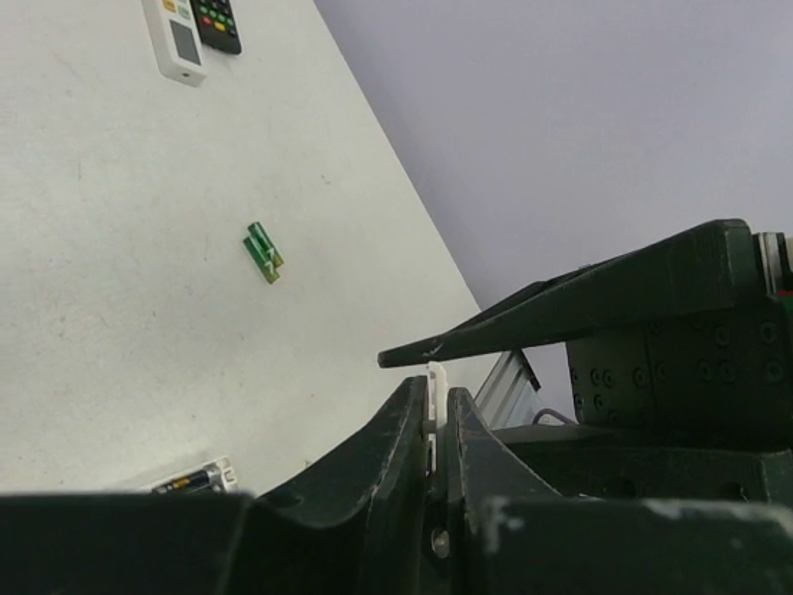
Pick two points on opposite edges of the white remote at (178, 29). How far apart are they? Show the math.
Actual span ≈ 4.0 cm
Edges: (150, 37), (195, 25)
Span in pixels = √((195 - 150)² + (37 - 25)²) = 47 px
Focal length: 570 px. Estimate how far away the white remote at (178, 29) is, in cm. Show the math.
Distance = focal length · actual span / span in pixels = 570 · 4.0 / 47 = 48.5 cm
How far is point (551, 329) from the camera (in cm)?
17.1
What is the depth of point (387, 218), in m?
0.694
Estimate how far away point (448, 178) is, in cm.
79.0
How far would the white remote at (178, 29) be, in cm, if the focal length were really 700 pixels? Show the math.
Distance = focal length · actual span / span in pixels = 700 · 4.0 / 47 = 59.6 cm
